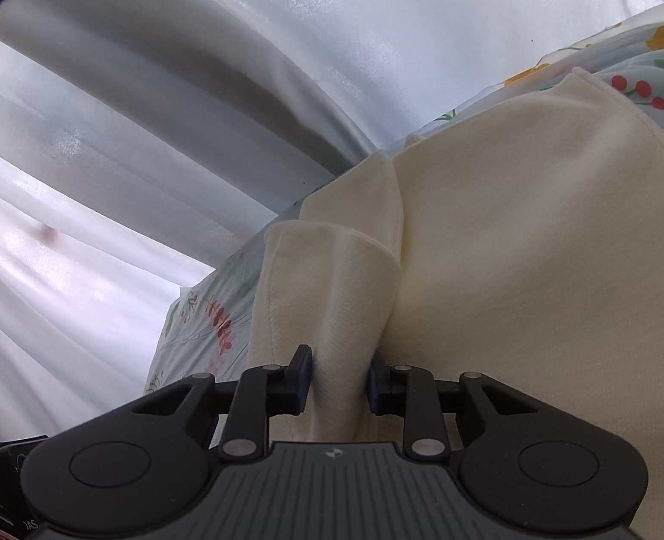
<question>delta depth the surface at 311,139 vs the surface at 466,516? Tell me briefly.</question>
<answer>That's about 29.9cm.</answer>
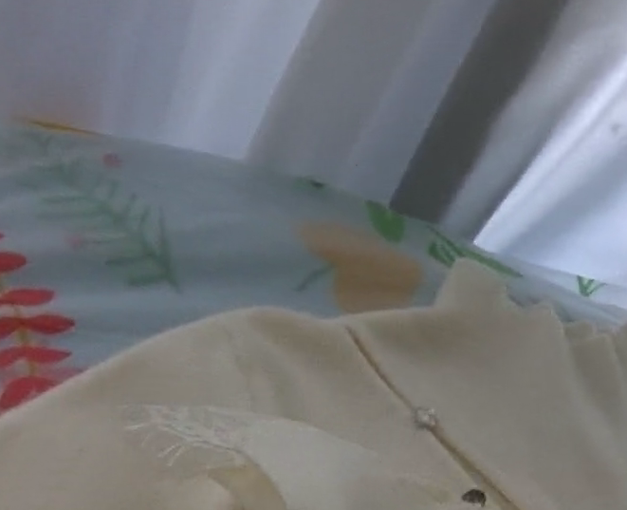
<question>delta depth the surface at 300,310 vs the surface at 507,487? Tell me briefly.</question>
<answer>That's about 4.3cm.</answer>
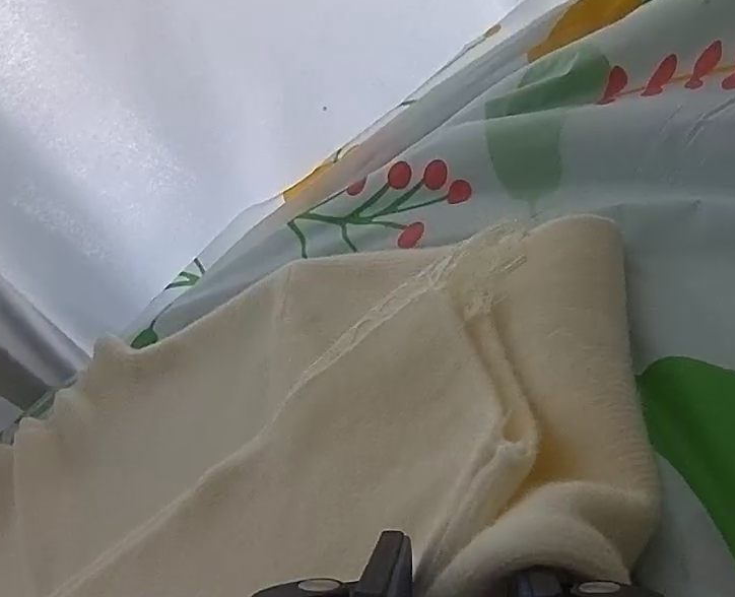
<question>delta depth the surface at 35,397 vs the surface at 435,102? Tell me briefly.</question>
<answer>That's about 9.6cm.</answer>
